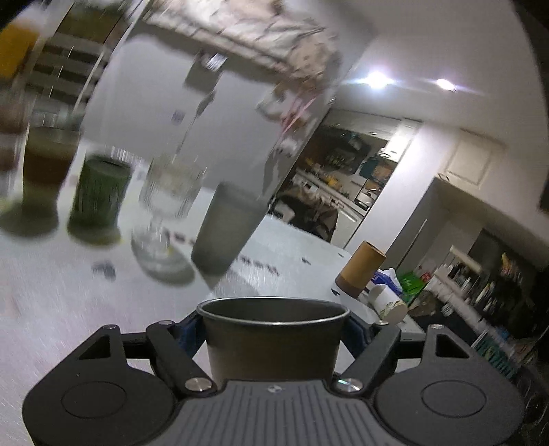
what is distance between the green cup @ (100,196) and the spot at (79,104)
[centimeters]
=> 96.6 centimetres
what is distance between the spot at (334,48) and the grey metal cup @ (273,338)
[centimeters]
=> 145.3 centimetres
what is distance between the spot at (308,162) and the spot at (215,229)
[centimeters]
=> 340.5 centimetres
